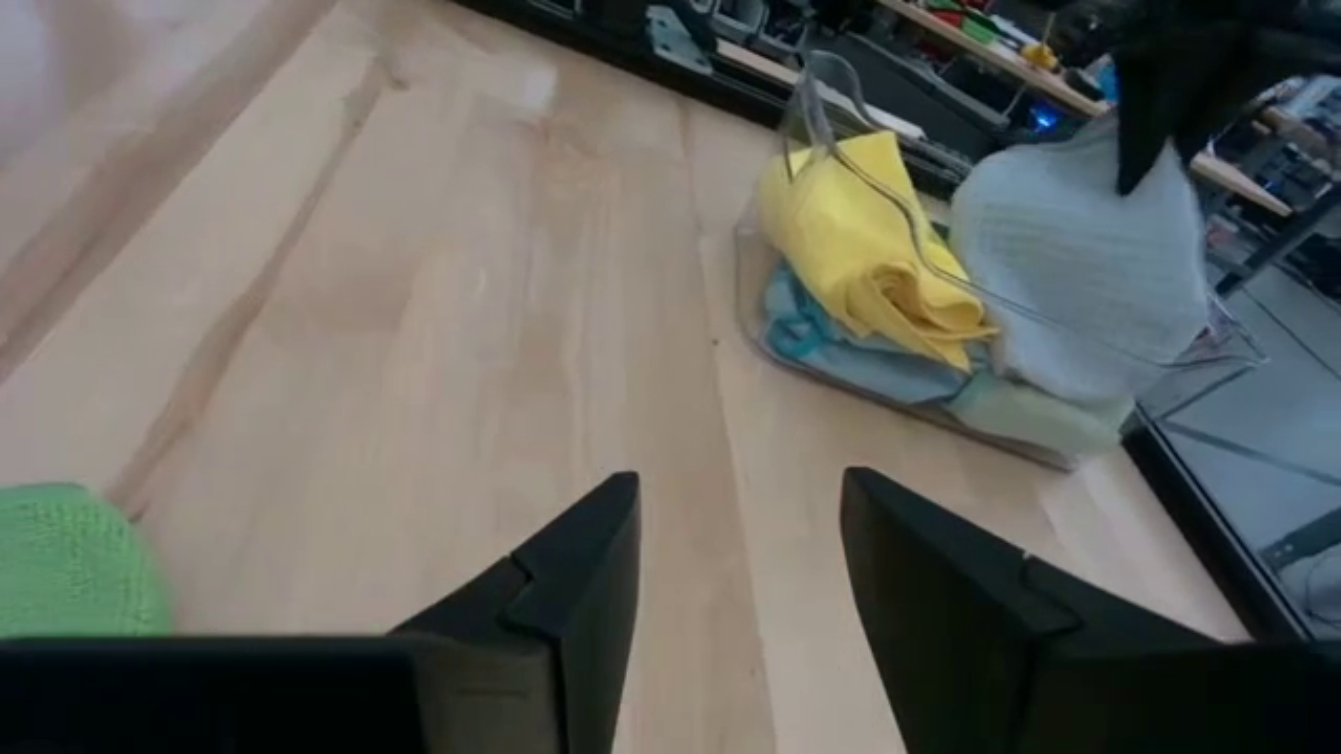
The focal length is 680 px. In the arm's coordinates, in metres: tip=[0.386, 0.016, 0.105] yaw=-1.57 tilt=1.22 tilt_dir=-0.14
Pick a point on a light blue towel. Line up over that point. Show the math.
Light blue towel: pixel (807, 331)
Going straight down, the gripper lands at: (549, 749)
Gap right in the image ≈ 0.096 m
Gap up in the image ≈ 0.198 m
Image right, in the arm's axes = (cos(yaw), sin(yaw)) = (cos(-1.57), sin(-1.57)) = (0.001, -1.000)
Image up, in the arm's axes = (-sin(yaw), cos(yaw)) = (1.000, 0.001)
Move = gap right × image right + gap up × image up = 0.096 × (0.001, -1.000) + 0.198 × (1.000, 0.001) = (0.198, -0.096) m
Goal = tip + move = (0.386, 0.016) + (0.198, -0.096) = (0.584, -0.080) m
Length of the move = √(0.198² + (-0.096)²) = 0.220 m
Lined up before the move (within 0.02 m)? 0.220 ≥ 0.02, so no
